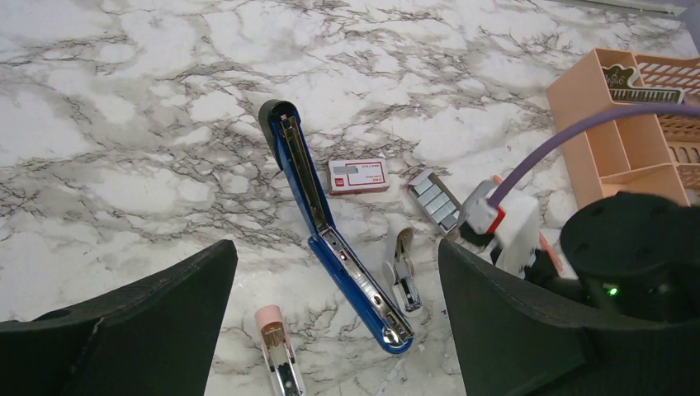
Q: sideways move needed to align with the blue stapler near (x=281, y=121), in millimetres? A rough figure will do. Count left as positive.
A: 48
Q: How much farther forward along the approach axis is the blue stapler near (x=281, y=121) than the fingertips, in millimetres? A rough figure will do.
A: 148
